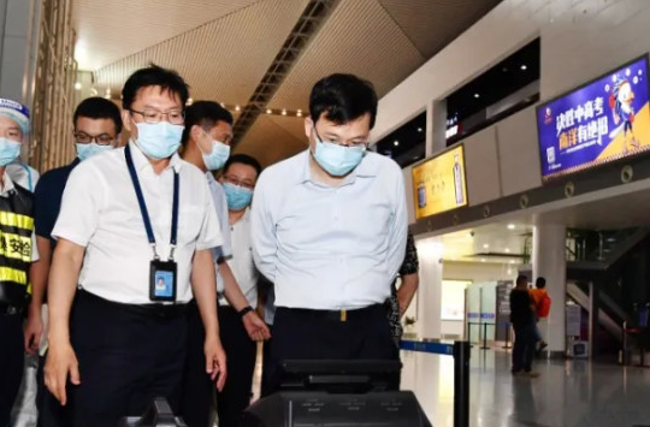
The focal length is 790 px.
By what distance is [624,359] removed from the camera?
1443cm

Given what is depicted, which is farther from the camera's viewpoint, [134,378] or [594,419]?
[594,419]

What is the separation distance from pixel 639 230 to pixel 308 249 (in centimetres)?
1626

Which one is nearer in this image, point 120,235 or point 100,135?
point 120,235

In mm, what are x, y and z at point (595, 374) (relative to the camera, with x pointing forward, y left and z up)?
(11118, -3833, -2288)

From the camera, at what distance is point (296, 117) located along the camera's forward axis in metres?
20.9

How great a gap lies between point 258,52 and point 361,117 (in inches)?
563

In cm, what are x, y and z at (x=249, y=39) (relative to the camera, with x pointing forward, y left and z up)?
(1524, 143, 332)

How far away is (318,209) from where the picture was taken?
85.4 inches

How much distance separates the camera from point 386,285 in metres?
2.18

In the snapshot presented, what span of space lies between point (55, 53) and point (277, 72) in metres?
6.53

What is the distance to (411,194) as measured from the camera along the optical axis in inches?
648

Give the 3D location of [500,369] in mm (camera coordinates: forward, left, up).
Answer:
(11913, -2657, -2374)

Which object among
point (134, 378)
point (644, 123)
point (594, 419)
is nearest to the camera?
point (134, 378)

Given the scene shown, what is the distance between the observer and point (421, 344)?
3727 mm

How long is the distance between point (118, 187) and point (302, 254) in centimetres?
51

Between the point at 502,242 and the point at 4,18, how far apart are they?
12.0m

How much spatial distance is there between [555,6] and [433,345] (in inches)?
335

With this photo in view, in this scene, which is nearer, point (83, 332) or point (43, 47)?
point (83, 332)

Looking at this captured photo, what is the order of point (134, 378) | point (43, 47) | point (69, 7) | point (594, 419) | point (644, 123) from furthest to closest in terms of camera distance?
point (69, 7), point (43, 47), point (644, 123), point (594, 419), point (134, 378)

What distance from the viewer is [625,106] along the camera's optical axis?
28.4 feet

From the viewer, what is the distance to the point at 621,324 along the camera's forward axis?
17445 mm

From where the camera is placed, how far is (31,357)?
2.85 metres
